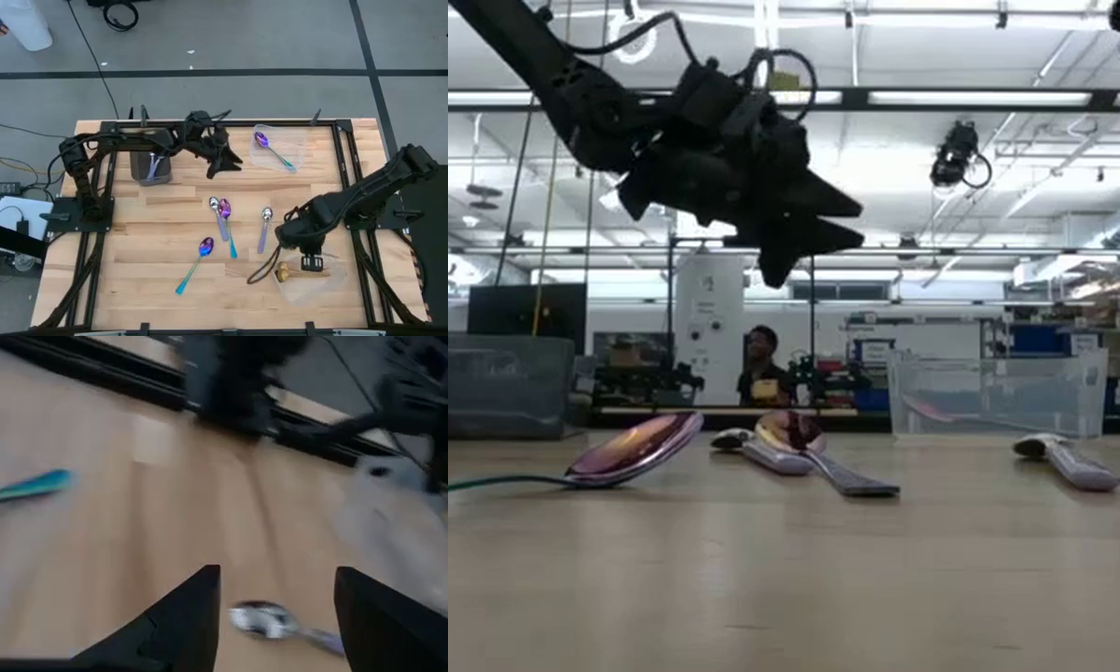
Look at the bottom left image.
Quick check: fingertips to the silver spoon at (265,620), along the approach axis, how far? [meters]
About 0.177 meters.
